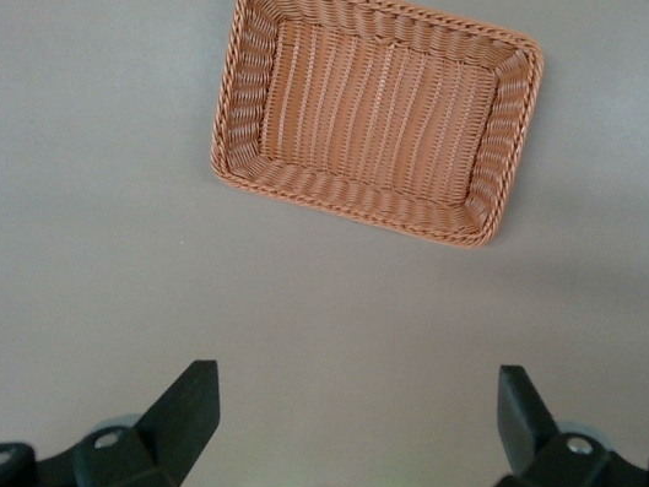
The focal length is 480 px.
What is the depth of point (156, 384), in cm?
67.4
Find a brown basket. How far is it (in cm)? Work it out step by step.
Pixel: (245, 97)
Edge pixels: (224, 70), (521, 148)
Apparent size = sqrt((521 - 224)**2 + (148 - 70)**2) = 307 px
Actual size ~ 34.4 cm
Distance = focal length * actual size / apparent size = 480 * 34.4 / 307 = 53.8 cm
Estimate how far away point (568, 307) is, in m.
0.62
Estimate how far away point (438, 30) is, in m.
0.53
